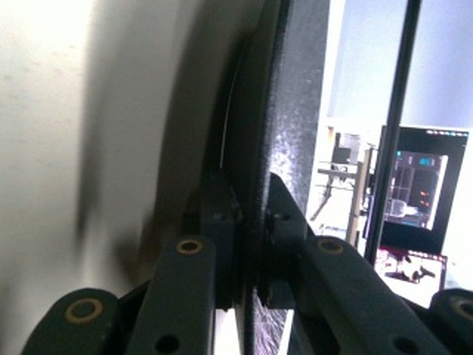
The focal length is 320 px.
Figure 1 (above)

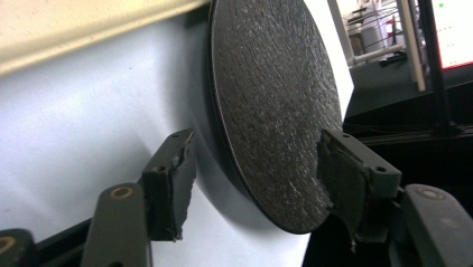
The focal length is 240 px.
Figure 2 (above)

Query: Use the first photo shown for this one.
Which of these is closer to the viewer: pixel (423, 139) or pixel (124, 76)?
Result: pixel (124, 76)
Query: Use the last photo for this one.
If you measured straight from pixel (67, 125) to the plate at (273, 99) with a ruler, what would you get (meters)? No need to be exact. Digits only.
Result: 0.14
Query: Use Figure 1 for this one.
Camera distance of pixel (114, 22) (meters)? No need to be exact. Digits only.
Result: 0.08
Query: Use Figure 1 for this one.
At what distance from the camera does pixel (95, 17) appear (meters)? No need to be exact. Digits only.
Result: 0.07
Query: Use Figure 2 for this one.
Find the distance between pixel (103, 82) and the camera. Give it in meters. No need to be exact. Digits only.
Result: 0.10
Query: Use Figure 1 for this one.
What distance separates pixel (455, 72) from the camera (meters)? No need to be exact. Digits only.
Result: 1.33
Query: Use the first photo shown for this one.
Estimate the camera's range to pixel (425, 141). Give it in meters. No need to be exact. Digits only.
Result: 1.49
